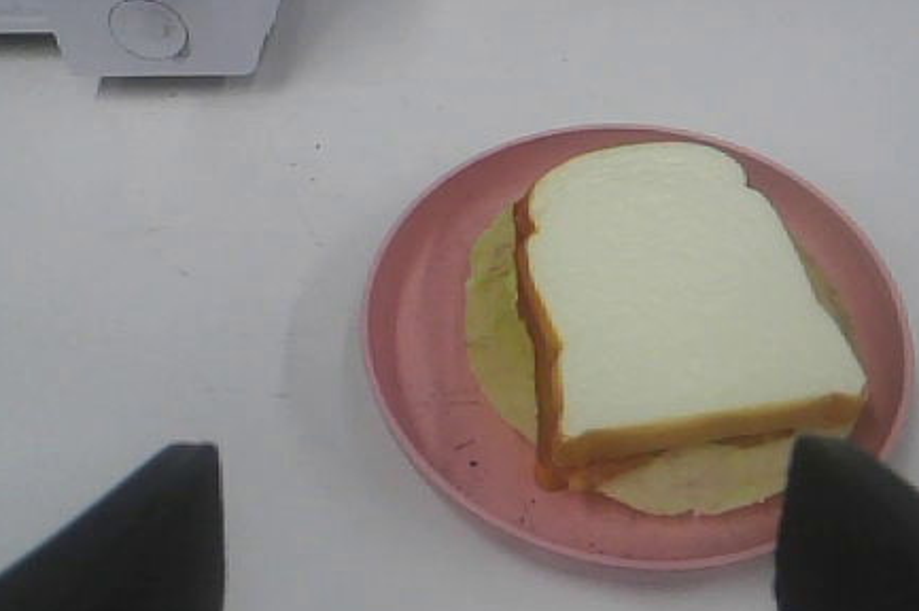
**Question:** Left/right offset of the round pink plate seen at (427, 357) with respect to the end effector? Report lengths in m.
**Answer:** 0.023 m left

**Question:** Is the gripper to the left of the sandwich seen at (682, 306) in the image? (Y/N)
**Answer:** Y

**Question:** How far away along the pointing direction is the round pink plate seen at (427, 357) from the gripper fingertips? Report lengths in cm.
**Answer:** Around 27.1 cm

